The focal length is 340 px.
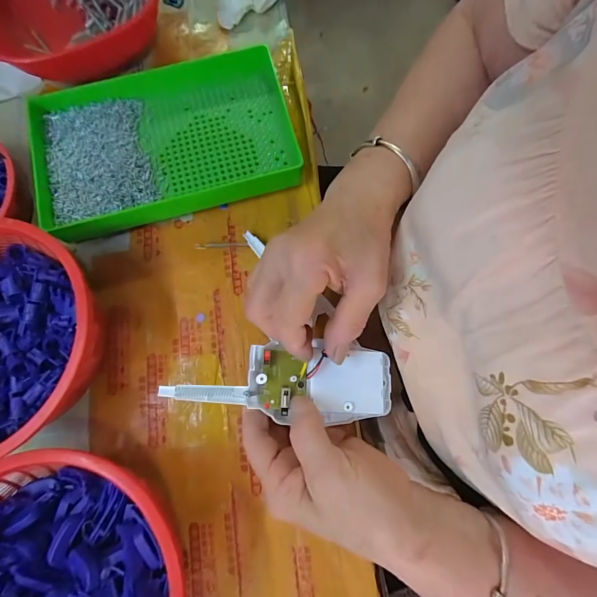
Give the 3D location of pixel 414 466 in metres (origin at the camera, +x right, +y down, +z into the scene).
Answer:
(0.098, 0.141, 0.288)

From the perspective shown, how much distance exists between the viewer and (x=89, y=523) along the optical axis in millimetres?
250

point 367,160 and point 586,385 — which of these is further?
point 367,160

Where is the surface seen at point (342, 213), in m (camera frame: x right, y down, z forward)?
(0.029, -0.056, 0.228)

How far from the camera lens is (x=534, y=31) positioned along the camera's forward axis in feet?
0.634

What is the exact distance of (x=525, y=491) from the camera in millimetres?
174

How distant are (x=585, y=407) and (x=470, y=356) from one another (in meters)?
0.063

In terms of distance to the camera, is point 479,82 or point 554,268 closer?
point 554,268

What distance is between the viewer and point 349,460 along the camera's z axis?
0.204 m

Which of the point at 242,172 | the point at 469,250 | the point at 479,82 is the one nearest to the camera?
the point at 469,250

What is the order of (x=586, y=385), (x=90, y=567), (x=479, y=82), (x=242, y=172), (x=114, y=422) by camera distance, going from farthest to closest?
(x=242, y=172)
(x=114, y=422)
(x=479, y=82)
(x=90, y=567)
(x=586, y=385)

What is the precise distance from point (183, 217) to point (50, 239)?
0.115 m

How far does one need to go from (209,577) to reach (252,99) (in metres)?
0.439

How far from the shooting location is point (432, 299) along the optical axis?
0.242m

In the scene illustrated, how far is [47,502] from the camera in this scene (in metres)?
0.252

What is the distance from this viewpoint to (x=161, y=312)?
322 mm

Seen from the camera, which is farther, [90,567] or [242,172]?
[242,172]

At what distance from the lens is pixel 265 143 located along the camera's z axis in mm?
349

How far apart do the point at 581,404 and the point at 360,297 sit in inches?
4.79

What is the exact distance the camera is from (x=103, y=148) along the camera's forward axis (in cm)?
33.5

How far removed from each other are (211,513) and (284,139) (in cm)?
34.7

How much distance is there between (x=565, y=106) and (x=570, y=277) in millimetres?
78

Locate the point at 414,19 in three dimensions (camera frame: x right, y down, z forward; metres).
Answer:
(0.459, -1.102, 1.354)
